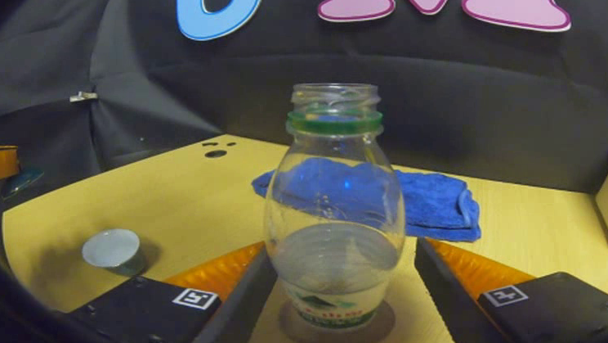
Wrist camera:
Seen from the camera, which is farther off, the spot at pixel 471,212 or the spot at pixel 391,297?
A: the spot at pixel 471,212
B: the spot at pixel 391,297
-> A: the spot at pixel 471,212
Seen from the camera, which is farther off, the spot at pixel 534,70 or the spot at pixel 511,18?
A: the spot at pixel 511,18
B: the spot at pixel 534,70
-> B: the spot at pixel 534,70
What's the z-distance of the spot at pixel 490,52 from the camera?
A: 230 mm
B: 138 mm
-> A: 230 mm
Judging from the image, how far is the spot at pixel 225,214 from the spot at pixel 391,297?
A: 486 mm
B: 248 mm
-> B: 248 mm
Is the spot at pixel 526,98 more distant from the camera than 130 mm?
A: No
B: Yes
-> B: Yes
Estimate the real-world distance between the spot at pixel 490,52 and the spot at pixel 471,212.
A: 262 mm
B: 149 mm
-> A: 262 mm
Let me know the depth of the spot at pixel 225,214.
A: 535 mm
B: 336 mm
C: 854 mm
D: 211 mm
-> B: 336 mm
